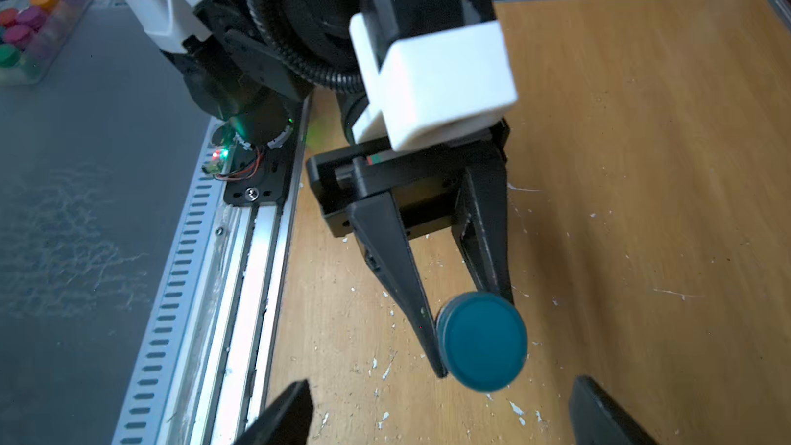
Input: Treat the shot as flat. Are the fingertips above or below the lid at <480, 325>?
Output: below
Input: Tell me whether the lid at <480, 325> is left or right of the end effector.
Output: right
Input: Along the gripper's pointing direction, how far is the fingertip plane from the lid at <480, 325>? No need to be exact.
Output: ~3 cm
